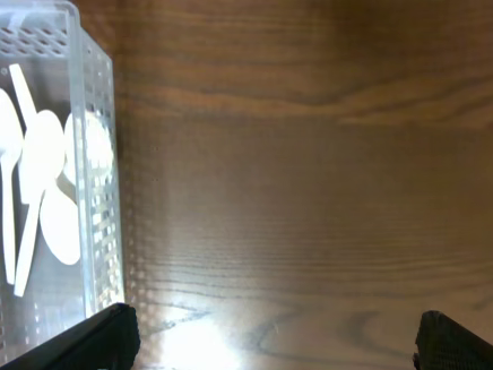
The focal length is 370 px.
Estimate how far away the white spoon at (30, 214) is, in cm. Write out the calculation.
True size ≈ 16.2 cm
Endpoints: (14, 290), (52, 112)
Apparent size = sqrt((52 - 14)^2 + (290 - 112)^2) = 182 px
Depth = focal length * true size / apparent size = 370 * 16.2 / 182 = 32.9 cm
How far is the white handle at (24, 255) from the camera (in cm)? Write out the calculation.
True size ≈ 8.6 cm
Endpoints: (18, 296), (34, 203)
Apparent size = sqrt((34 - 18)^2 + (296 - 203)^2) = 94 px
Depth = focal length * true size / apparent size = 370 * 8.6 / 94 = 33.9 cm
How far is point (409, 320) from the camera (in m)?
0.362
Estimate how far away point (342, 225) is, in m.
0.347
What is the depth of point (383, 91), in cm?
33.6
